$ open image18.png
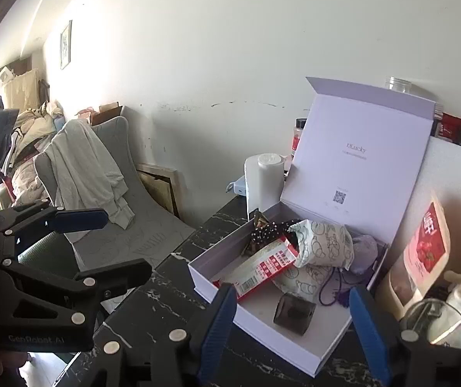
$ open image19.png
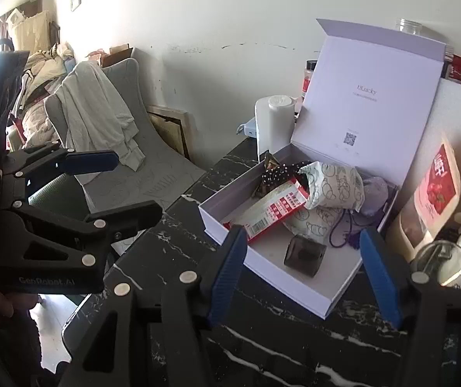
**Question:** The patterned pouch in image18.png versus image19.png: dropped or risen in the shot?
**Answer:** dropped

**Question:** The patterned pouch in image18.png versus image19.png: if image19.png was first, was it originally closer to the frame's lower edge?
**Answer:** no

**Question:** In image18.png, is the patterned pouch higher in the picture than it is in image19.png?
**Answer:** no

